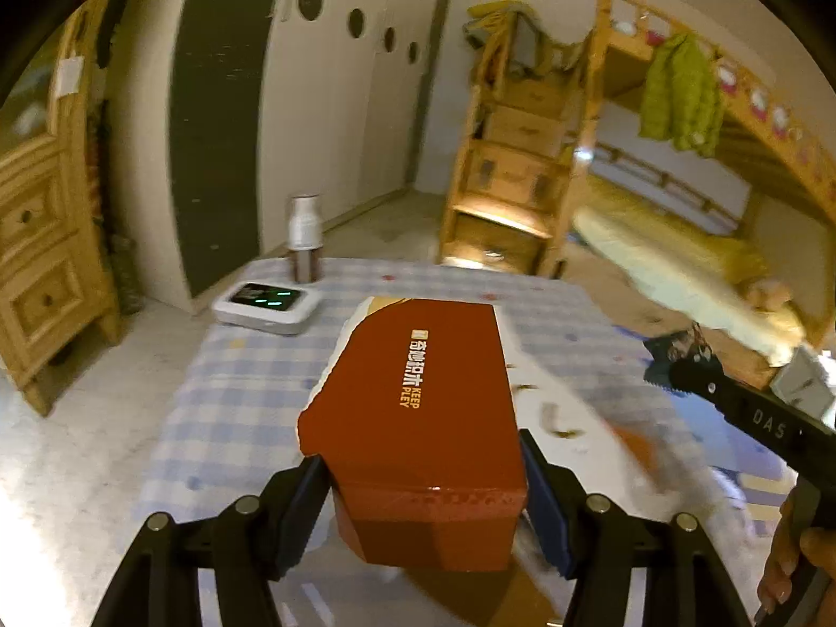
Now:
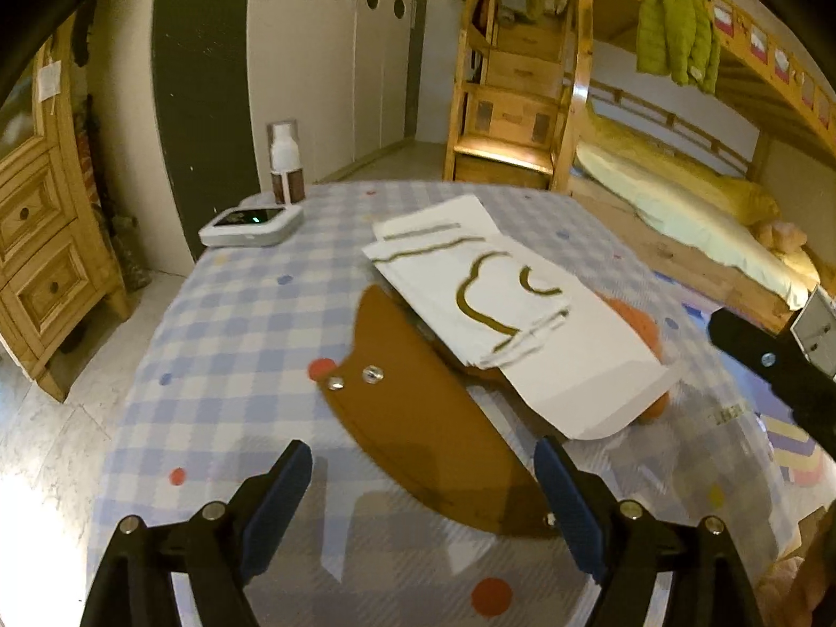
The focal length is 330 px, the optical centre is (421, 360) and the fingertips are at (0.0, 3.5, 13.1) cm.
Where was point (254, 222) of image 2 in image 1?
[274, 307]
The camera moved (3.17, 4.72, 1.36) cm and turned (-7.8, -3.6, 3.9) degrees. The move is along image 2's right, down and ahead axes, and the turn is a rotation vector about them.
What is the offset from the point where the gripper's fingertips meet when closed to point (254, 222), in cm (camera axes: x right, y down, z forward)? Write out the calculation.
Match in image 1: (274, 307)
Lens distortion: too large to triangulate
Depth by eye ≈ 23.9 cm
Right of the camera ≈ -14.4 cm
Down from the camera ≈ -11.9 cm
From the fingertips = (right, down, depth) - fingertips = (-14.4, -11.9, 23.9) - (0.0, 3.5, 13.1) = (-14.4, -15.4, 10.8) cm
Between the fingers? no
